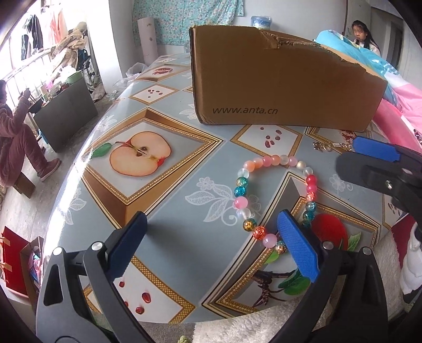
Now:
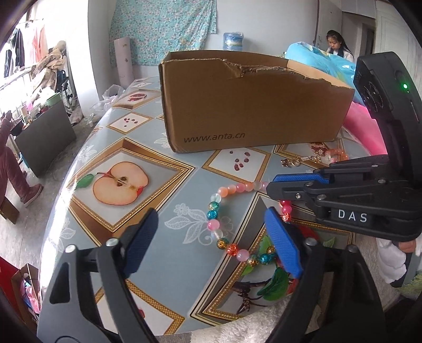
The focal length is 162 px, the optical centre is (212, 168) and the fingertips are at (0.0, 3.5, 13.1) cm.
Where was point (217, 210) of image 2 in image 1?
[245, 187]
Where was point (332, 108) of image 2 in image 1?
[365, 97]
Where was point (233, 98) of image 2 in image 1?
[268, 69]
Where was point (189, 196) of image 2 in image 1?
[214, 169]
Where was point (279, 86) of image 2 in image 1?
[315, 63]
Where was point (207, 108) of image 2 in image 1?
[240, 78]
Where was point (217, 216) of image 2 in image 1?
[245, 194]
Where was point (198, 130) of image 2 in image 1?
[228, 101]
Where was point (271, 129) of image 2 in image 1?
[304, 109]
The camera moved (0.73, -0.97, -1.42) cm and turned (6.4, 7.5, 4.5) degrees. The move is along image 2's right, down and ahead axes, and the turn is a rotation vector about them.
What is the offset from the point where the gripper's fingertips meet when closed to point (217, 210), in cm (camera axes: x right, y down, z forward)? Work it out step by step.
Match in image 1: (245, 187)
Lens distortion: small
With the camera's turn undone = (245, 187) rotated by (-6.4, -7.5, -4.5) degrees = (226, 203)
Parallax in x = 226 - 217 = 9 px, too small to triangulate
Estimated depth ≈ 14.6 cm
Right of the camera ≈ 0.5 cm
Down from the camera ≈ 4.0 cm
Offset = (right, down, depth) - fingertips = (0.5, 4.0, 14.6) - (0.0, 3.5, 13.1) = (0.5, 0.5, 1.5) cm
If I closed now, would that point be between the fingertips? maybe
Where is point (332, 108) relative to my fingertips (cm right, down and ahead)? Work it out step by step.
Match in image 1: (365, 97)
Lens distortion: too large to triangulate
Estimated depth ≈ 19.5 cm
Right of the camera ≈ 19.4 cm
Down from the camera ≈ -9.5 cm
Offset = (right, down, depth) - fingertips = (19.4, -9.5, 19.5) - (0.0, 3.5, 13.1) = (19.4, -13.0, 6.4) cm
If I closed now, would that point be between the fingertips? no
